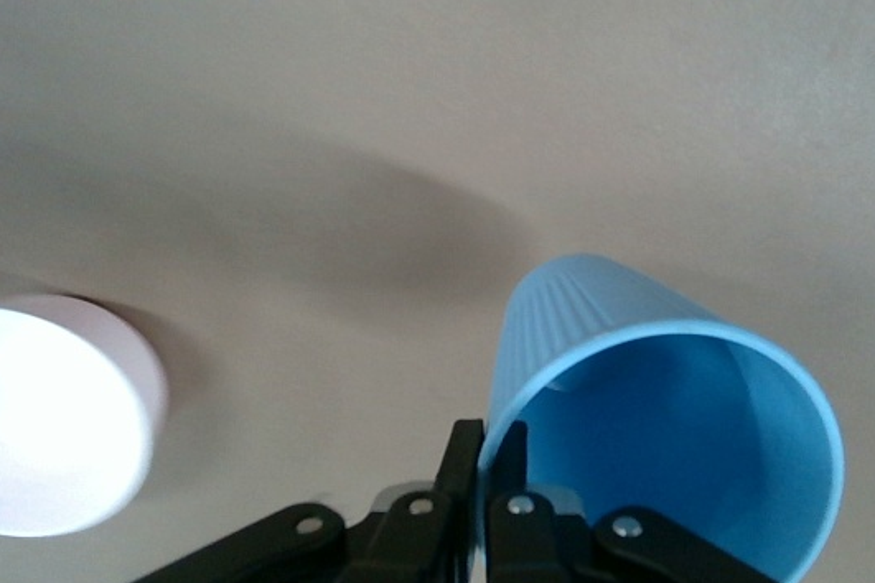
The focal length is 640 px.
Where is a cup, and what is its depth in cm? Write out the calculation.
Pixel: (81, 387)
Edges: (81, 300), (81, 529)
Span in the image = 529 − 300 = 229 px
Actual span ≈ 10.8 cm
Distance = focal length × actual span ÷ span in the image = 640 × 10.8 ÷ 229 = 30.2 cm
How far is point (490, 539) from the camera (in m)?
0.107
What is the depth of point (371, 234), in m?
0.309
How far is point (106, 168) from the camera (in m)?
0.291
